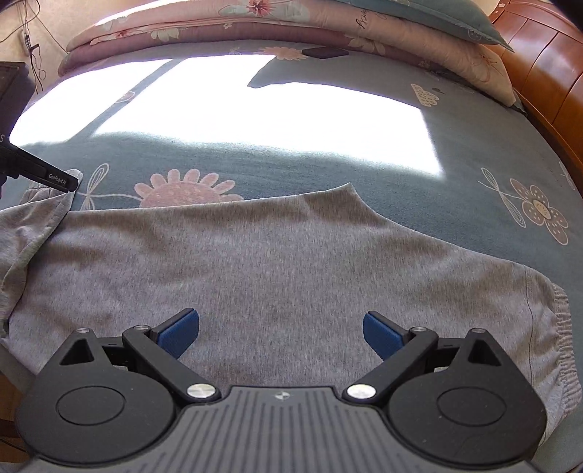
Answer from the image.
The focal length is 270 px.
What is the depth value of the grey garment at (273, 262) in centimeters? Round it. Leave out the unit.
24
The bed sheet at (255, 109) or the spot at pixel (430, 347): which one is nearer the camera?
spot at pixel (430, 347)
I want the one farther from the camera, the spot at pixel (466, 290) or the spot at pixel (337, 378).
spot at pixel (466, 290)
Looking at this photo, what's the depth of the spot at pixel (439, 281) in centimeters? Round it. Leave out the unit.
22
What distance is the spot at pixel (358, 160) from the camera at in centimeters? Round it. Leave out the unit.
34
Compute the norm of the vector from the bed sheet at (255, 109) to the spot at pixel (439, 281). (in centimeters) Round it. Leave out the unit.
37
